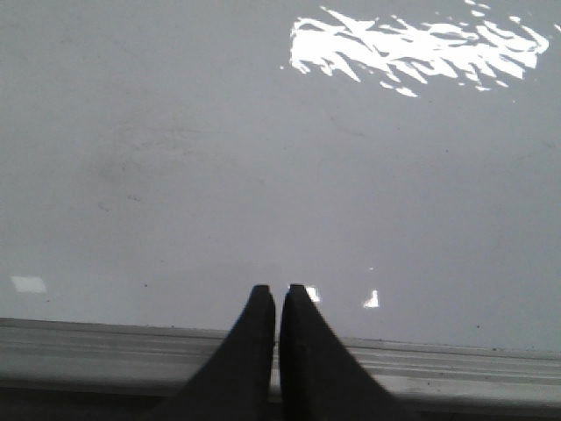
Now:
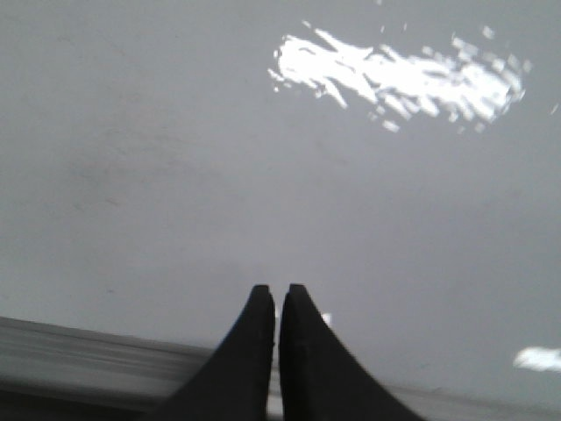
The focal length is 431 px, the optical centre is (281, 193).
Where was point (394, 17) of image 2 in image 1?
out of view
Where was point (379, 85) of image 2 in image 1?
[388, 54]
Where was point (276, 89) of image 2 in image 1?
[284, 70]
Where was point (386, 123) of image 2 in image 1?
[400, 90]
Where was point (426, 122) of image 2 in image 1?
[443, 84]
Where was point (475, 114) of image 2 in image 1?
[495, 70]
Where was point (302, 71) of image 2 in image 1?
[309, 49]
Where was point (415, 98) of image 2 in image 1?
[429, 62]
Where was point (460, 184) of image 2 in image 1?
[486, 145]
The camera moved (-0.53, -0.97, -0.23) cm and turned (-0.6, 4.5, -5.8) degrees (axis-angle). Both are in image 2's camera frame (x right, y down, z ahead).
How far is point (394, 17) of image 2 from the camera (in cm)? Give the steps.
Same point in image 1: out of view, so can't triangulate
Estimated depth ≈ 19.1 cm
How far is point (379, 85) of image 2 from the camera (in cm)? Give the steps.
Same point in image 1: (388, 54)
Lens distortion: small
Without the rotation = (388, 54) rotated by (0.6, -4.5, 5.8) degrees = (366, 61)
Shift in y = 61 - 85 = -24 px
Pixels from centre = 61 - 193 = -132 px
Depth = (focal length * move down - pixels from centre * move ahead) / shift = (431 * (-0.97) - (-132) * (-0.23)) / (-24) = (-418.07 - 30.36) / (-24) = -448.43 / (-24) = 18.7 cm
